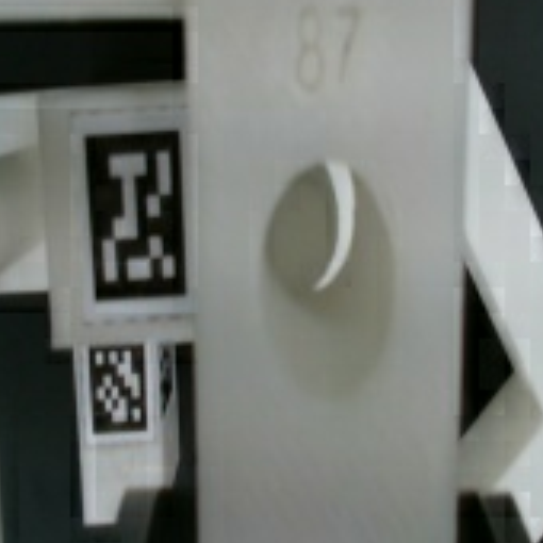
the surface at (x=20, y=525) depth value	23 centimeters
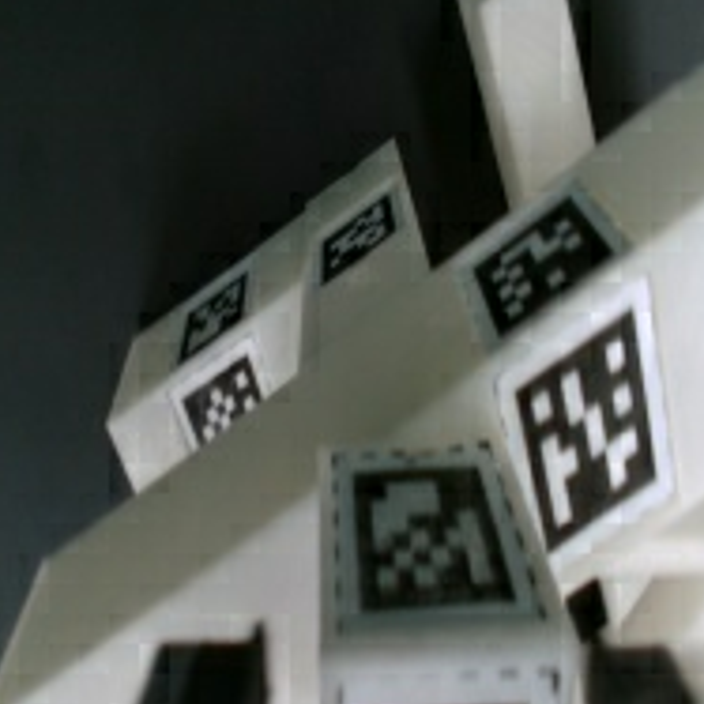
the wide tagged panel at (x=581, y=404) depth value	10 centimeters
